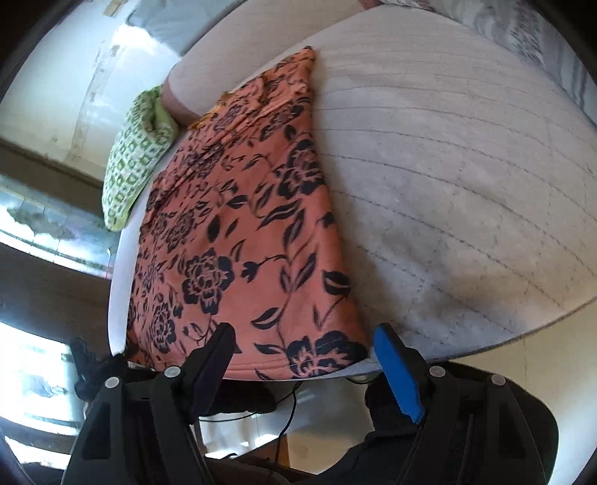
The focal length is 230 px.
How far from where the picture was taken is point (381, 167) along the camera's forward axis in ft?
0.546

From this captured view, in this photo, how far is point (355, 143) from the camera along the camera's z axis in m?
0.188

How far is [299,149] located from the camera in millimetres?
220

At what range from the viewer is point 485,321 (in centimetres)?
9.7

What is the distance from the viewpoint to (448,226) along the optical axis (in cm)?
12.5

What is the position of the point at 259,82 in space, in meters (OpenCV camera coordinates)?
(-0.079, -0.331, 0.336)

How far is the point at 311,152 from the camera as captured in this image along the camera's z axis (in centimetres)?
20.8

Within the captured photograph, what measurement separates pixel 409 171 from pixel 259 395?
0.721 metres

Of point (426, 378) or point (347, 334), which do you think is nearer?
point (426, 378)

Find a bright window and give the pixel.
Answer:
(33, 358)

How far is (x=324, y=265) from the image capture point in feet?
0.520

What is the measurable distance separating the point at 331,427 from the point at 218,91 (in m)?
1.100

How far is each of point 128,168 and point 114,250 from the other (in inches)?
28.91

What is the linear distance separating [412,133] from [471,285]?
0.131 m

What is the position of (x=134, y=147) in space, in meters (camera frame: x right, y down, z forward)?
(-0.586, -0.385, 0.577)

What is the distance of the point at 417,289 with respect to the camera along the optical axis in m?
0.129

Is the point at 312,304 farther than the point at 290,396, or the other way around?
the point at 290,396
